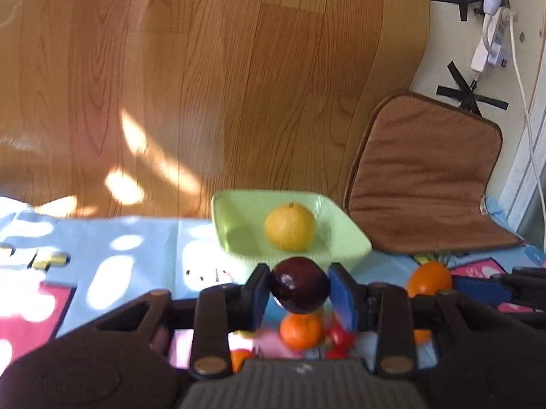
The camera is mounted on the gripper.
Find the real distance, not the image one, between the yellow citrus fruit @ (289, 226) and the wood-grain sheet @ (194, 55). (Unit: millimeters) 264 mm
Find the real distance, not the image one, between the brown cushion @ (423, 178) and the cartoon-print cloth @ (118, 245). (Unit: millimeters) 536 mm
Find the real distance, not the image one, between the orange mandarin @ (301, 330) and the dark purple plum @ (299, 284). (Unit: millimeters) 147 mm
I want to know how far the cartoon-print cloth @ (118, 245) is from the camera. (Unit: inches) 13.7 in
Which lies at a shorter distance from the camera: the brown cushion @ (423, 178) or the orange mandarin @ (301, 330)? the orange mandarin
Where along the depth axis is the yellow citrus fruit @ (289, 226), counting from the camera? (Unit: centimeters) 38.9 cm
